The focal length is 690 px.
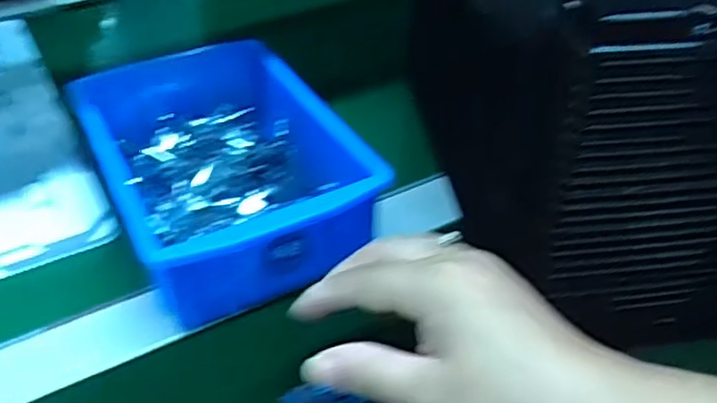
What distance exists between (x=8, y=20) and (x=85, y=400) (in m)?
0.438

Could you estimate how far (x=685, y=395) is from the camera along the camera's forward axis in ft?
0.803

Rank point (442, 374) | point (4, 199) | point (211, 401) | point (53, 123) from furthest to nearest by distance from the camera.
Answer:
1. point (53, 123)
2. point (4, 199)
3. point (211, 401)
4. point (442, 374)

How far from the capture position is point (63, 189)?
45.2cm

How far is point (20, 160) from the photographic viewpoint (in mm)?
472

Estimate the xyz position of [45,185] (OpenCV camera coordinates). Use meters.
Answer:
(-0.206, -0.010, 0.456)

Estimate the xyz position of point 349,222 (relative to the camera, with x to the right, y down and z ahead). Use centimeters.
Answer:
(-0.5, 1.2, 38.8)

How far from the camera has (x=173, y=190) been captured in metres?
0.410

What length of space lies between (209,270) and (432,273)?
145 millimetres

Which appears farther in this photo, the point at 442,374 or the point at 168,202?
the point at 168,202

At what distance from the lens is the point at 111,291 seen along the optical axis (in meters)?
0.469

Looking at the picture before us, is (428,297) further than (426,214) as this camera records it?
No

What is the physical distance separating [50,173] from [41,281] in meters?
0.073

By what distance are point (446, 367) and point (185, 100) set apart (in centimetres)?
30.7

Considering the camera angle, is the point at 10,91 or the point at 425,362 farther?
the point at 10,91

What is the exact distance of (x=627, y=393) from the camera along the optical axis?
24.3cm

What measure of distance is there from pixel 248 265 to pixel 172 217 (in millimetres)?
62

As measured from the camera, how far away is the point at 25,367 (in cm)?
36.6

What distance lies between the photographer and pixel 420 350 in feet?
0.868

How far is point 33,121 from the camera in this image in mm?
503

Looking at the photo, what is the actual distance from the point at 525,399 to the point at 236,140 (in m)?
0.271

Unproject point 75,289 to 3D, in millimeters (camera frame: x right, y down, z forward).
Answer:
(-192, 59, 468)

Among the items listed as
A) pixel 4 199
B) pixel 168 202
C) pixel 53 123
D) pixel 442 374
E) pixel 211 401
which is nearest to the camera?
pixel 442 374
